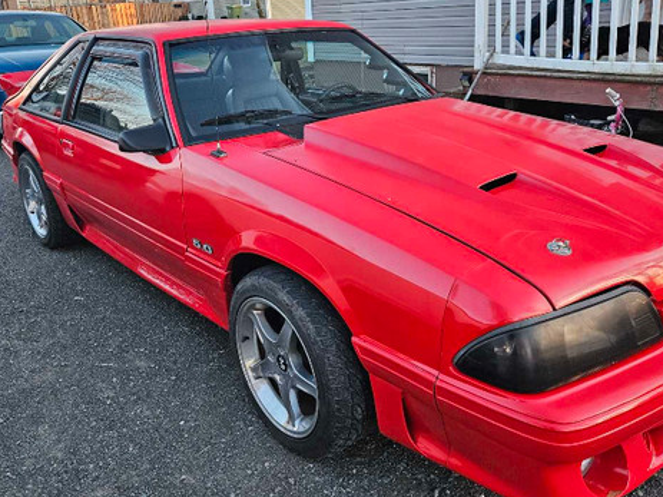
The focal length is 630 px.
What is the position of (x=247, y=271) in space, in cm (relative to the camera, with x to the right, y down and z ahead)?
(-35, 9, 259)

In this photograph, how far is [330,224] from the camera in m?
2.07

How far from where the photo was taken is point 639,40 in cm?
484

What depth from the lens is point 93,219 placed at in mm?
3709

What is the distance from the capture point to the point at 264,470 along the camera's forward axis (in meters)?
2.37

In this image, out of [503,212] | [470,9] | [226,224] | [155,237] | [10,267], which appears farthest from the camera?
[470,9]

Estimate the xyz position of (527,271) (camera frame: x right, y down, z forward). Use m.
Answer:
(0.53, 0.06, 1.73)

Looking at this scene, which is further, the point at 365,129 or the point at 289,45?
the point at 289,45

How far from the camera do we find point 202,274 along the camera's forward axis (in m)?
2.73

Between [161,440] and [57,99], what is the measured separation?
2.36 meters

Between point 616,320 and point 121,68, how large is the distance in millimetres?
2675

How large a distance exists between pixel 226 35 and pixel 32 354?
1.91 metres

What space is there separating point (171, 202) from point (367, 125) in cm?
94

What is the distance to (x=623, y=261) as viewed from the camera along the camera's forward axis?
71.3 inches

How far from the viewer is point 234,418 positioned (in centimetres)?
266

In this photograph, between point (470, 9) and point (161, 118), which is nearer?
point (161, 118)

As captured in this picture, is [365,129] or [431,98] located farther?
[431,98]

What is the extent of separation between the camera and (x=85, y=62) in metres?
3.59

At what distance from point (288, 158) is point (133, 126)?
3.34 feet

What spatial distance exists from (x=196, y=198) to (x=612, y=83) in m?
3.30

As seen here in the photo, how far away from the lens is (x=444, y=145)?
2.52m

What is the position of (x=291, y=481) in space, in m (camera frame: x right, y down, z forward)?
(-0.15, 0.84, 2.31)

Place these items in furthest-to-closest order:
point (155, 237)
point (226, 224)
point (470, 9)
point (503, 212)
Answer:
point (470, 9)
point (155, 237)
point (226, 224)
point (503, 212)
